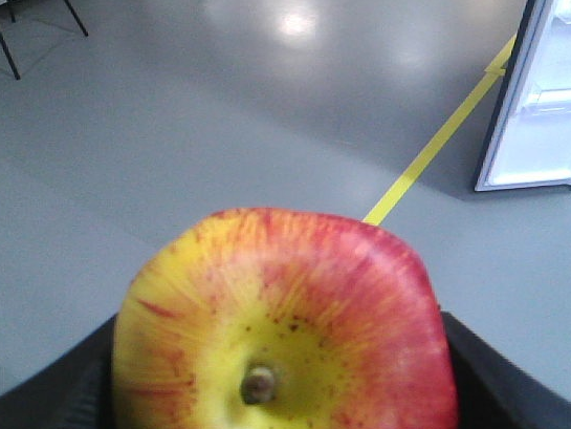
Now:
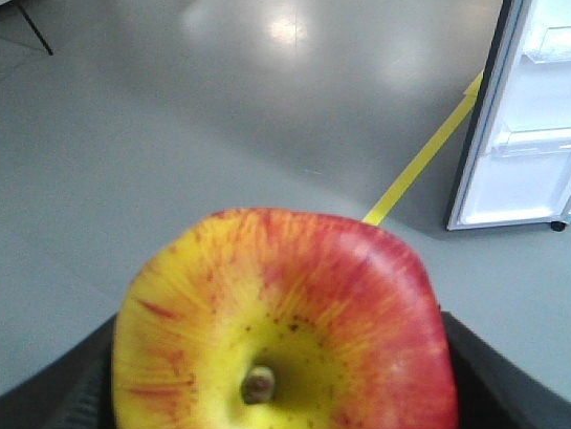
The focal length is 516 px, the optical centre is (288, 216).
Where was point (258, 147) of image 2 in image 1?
[289, 119]
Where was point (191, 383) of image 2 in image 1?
moved
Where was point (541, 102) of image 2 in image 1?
[569, 63]
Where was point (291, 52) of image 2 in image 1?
[312, 37]
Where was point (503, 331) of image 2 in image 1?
[531, 281]
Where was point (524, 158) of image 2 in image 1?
[550, 119]
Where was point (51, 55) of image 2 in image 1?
[86, 36]
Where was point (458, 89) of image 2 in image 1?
[479, 67]
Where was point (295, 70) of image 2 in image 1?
[321, 50]
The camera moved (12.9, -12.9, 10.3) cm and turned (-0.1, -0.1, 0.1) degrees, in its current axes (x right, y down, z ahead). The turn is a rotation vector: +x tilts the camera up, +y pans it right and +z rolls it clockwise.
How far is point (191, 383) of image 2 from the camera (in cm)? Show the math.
Same point in image 1: it moved, so can't triangulate
Estimated depth ~ 9.0 cm
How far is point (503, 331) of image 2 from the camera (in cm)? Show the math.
Same point in image 1: (531, 281)
Lens distortion: small
Without the rotation = (531, 281) rotated by (0.1, 0.1, -0.1) degrees = (532, 280)
Disparity in y = 280 - 331 = -51 px
Pixels from centre = 280 - 216 = 64 px
Depth = (focal length * move down - pixels from centre * move ahead) / disparity = (516 * (-12.9) - 64 * 10.3) / (-51) = (-6656.4 - 659.2) / (-51) = -7315.6 / (-51) = 143.4 cm
